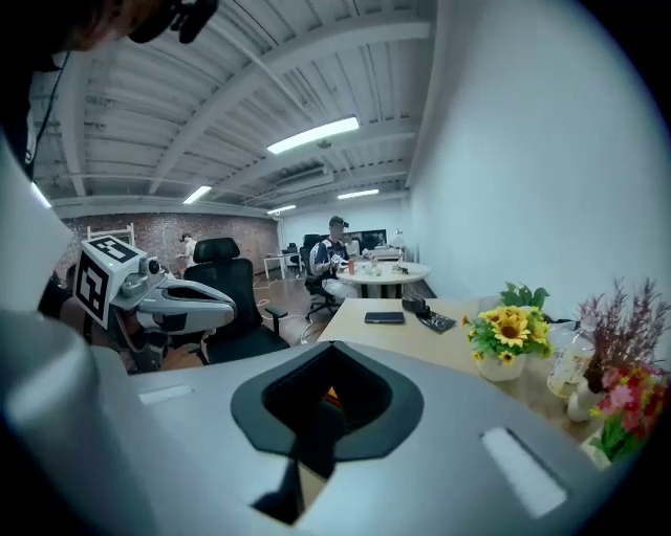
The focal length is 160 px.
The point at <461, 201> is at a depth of 128 cm.
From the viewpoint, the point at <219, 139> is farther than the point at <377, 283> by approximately 58 cm.
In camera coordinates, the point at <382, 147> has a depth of 273 cm.
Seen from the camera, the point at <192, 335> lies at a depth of 12 cm.
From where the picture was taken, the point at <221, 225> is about 433 cm away.
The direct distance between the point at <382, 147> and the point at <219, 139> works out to 300 cm.
